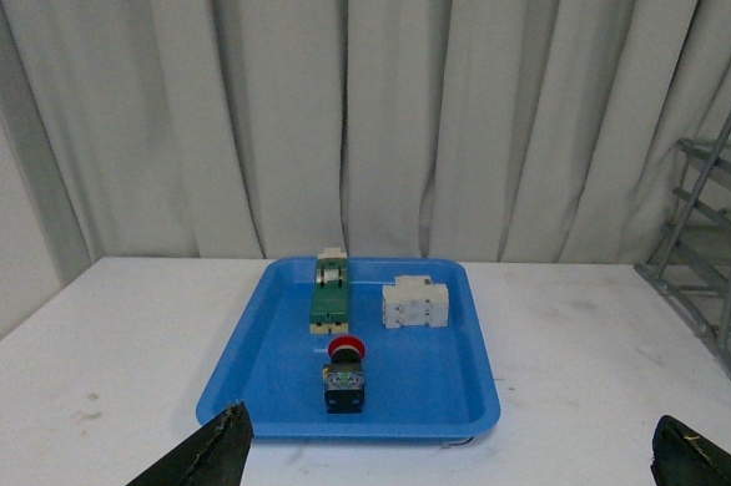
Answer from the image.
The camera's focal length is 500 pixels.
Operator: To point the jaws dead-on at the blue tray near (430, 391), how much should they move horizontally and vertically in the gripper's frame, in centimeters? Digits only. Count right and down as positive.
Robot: (2.3, 24.9)
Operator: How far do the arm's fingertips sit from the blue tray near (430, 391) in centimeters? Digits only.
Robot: 39.5
